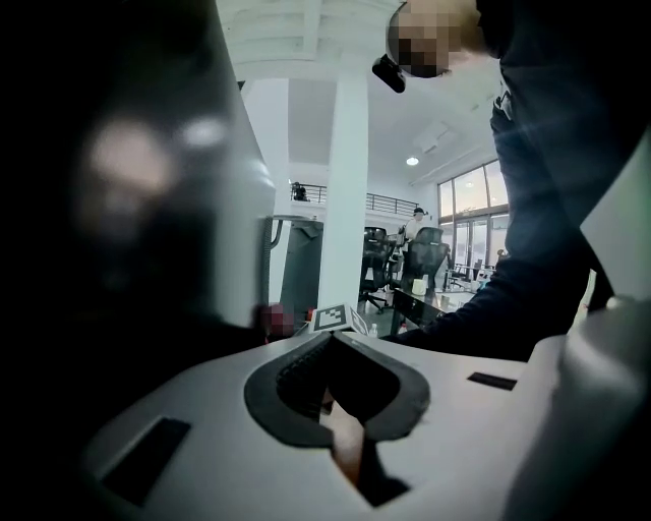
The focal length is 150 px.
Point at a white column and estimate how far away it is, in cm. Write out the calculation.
Position in the image: (346, 193)
Edge pixels: (326, 189), (366, 192)
Size in pixels = sqrt((366 - 326)**2 + (192 - 189)**2) = 40 px
Actual size ~ 22.8 cm
Depth = focal length * actual size / size in pixels = 150 * 22.8 / 40 = 85.5 cm
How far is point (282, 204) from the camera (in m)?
3.525
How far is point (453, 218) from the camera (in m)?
5.513
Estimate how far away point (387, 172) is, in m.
6.744
